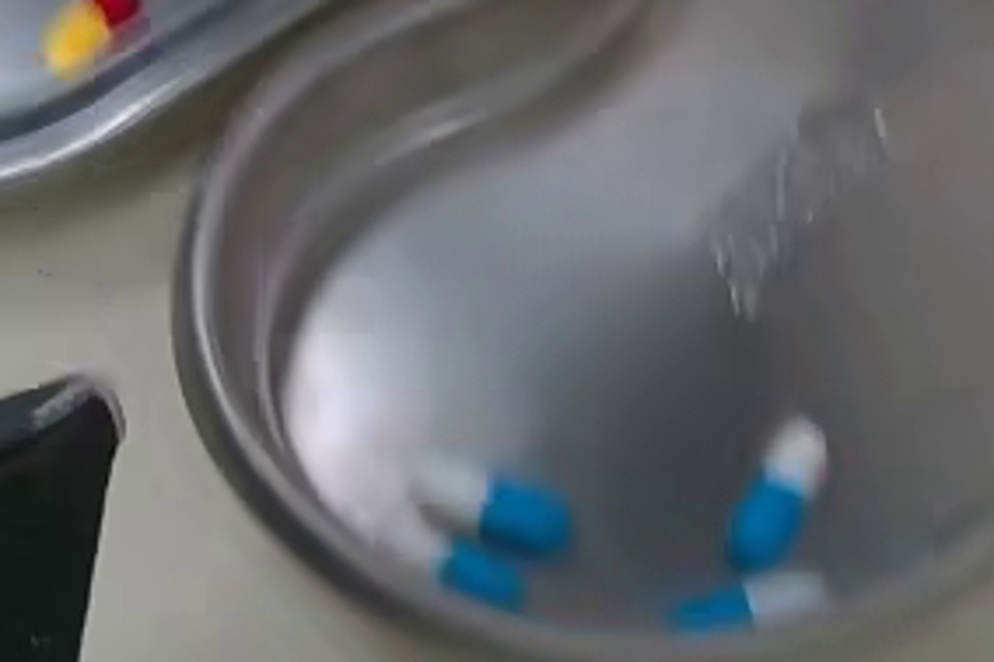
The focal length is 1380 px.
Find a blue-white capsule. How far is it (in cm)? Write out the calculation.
Pixel: (778, 597)
Edge pixels: (669, 622), (823, 588)
Span in pixels = √((823 − 669)² + (622 − 588)²) = 158 px
Actual span ≈ 1.9 cm
Distance = focal length × actual span ÷ span in pixels = 1380 × 1.9 ÷ 158 = 16.6 cm
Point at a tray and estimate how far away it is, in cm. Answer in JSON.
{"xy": [568, 225], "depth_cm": 20.9}
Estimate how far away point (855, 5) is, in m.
0.225
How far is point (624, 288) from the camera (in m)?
0.203
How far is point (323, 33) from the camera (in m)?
0.197
